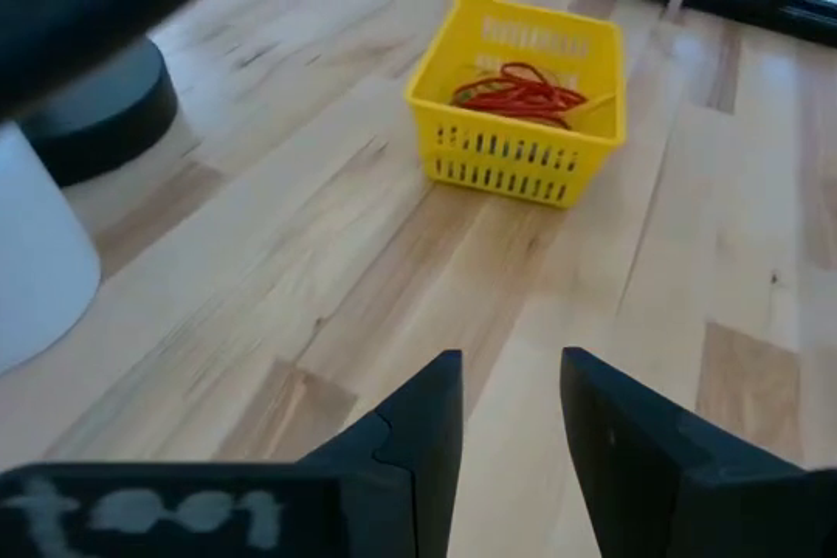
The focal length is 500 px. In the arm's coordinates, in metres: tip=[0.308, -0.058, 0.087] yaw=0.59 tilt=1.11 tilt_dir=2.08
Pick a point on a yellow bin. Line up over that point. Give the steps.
Yellow bin: at (515, 99)
Going straight down, the gripper lands at: (454, 519)
Offset right in the picture ≈ 0.028 m
Offset up in the picture ≈ 0.252 m
Picture right, in the arm's axes = (cos(yaw), sin(yaw)) = (cos(0.59), sin(0.59)) = (0.831, 0.556)
Picture up, in the arm's axes = (-sin(yaw), cos(yaw)) = (-0.556, 0.831)
Move = offset right · picture right + offset up · picture up = 0.028 · (0.831, 0.556) + 0.252 · (-0.556, 0.831) = (-0.117, 0.225) m
New position = tip + move = (0.308, -0.058) + (-0.117, 0.225) = (0.191, 0.167) m
Distance to move = √((-0.117)² + 0.225²) = 0.254 m
Already lined up (within 0.02 m)? 0.254 ≥ 0.02, so no
